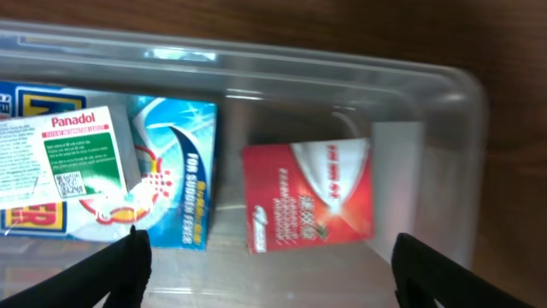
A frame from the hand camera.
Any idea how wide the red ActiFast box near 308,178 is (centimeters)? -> Approximately 8.5 cm.
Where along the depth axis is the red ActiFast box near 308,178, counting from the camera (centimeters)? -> I'd say 18.1 cm.
